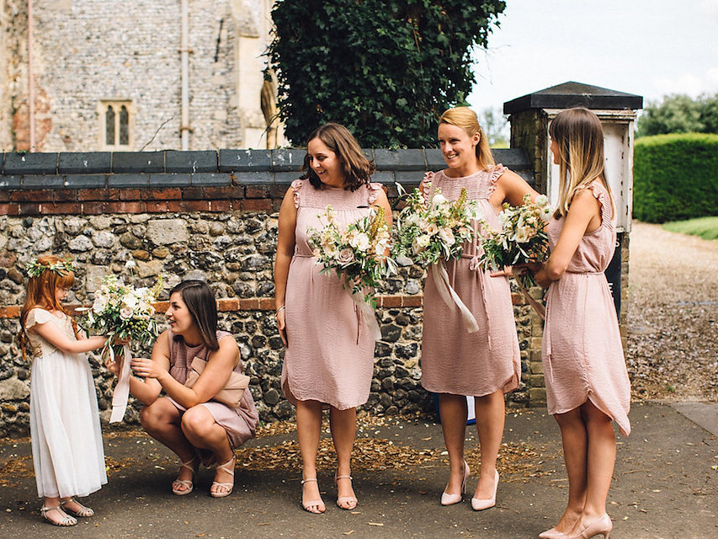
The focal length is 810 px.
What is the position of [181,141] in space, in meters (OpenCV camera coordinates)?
(-4.97, -3.59, 22.68)

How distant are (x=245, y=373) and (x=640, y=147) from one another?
84.4 feet

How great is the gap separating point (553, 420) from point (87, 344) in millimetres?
3630

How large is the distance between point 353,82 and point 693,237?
20.7 m

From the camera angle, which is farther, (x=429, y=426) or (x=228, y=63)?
(x=228, y=63)

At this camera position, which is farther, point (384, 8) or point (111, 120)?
point (111, 120)

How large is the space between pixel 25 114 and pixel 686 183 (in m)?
21.6

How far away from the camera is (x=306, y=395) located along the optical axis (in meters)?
4.41

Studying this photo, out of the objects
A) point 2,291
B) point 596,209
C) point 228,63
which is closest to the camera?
point 596,209

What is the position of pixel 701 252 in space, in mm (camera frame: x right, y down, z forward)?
(9130, -460, 21887)

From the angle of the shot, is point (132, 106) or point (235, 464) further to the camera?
point (132, 106)

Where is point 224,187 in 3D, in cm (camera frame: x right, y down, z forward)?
(-102, -62, 617)

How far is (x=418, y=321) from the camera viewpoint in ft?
21.2

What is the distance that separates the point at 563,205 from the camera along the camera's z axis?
3.72m

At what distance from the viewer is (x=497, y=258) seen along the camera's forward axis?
3898 millimetres

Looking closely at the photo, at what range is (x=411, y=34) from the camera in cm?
720

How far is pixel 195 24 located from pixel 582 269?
2074cm

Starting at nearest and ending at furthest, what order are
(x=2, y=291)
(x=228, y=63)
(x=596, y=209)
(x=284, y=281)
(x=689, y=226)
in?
(x=596, y=209), (x=284, y=281), (x=2, y=291), (x=228, y=63), (x=689, y=226)

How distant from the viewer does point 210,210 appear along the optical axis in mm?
6188

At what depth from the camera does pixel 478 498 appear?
4.32 meters

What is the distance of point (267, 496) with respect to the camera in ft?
15.1

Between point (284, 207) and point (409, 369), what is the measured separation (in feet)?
7.95

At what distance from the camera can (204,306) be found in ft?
14.7
